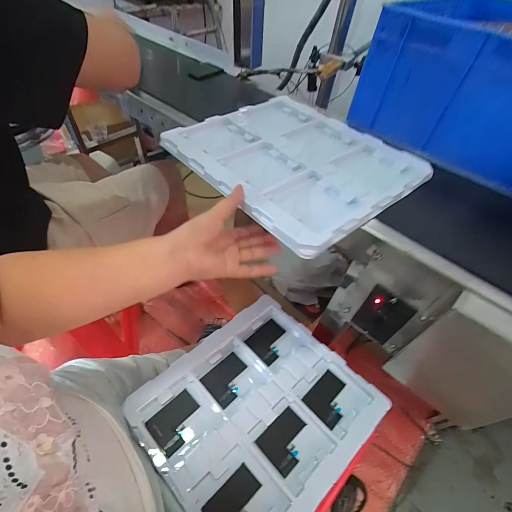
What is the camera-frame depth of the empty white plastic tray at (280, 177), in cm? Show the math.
Opposite edges: (161, 134), (431, 175)
Actual span parallel to the image plane ≈ 41.0 cm
Apparent span = √((431 - 161)² + (175 - 134)²) = 273 px
Focal length ≈ 280 px
Depth = focal length × actual span / apparent span = 280 × 41.0 / 273 = 42.1 cm
